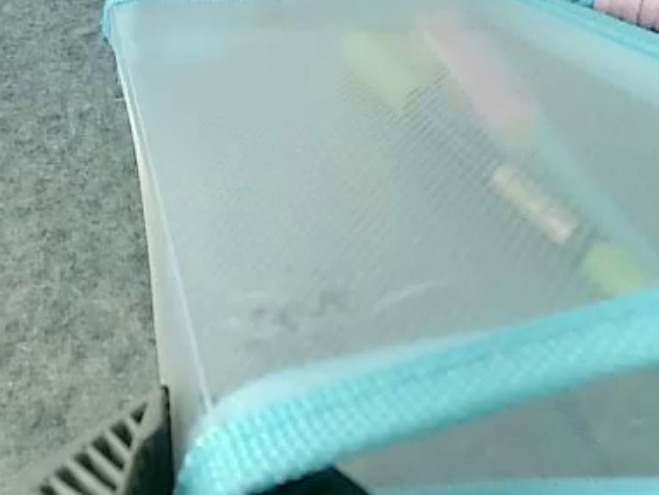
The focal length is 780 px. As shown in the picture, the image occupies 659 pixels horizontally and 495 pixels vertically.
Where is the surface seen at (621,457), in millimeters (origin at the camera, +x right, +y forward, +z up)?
(64, 177, -46)

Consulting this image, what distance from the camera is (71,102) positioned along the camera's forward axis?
237 mm

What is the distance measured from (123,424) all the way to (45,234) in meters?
0.115

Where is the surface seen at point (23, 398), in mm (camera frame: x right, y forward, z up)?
(-78, 193, -39)

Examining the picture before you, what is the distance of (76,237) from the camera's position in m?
0.213

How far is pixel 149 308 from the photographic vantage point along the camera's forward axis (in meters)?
0.201

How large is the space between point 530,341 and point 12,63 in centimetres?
20.5

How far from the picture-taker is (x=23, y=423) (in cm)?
19.0

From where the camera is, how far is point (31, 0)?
0.874ft

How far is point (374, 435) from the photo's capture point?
0.332 ft

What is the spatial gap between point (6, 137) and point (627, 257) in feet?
0.584

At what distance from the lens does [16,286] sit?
0.681 ft

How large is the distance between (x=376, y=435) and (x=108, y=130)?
0.159m

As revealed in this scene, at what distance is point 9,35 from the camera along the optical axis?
10.07 inches

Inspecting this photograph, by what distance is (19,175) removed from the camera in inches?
8.85

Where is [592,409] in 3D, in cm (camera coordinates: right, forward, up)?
(5.9, 18.3, -3.7)

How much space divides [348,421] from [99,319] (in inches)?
4.68
